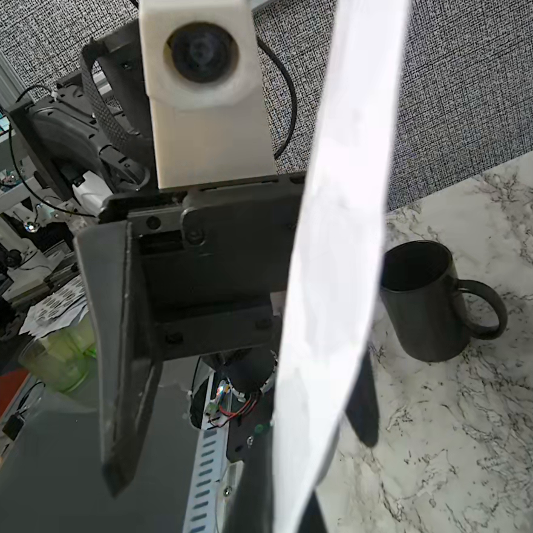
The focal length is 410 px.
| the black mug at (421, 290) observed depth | 41.2 centimetres. |
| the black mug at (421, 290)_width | 9.4 centimetres. |
